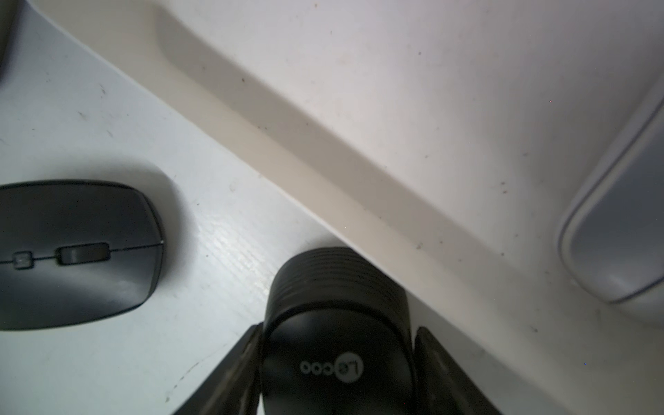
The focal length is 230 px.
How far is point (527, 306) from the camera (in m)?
0.096
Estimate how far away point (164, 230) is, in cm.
10.9
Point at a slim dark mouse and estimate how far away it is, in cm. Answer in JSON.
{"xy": [81, 239], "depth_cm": 8.9}
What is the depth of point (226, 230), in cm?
10.6
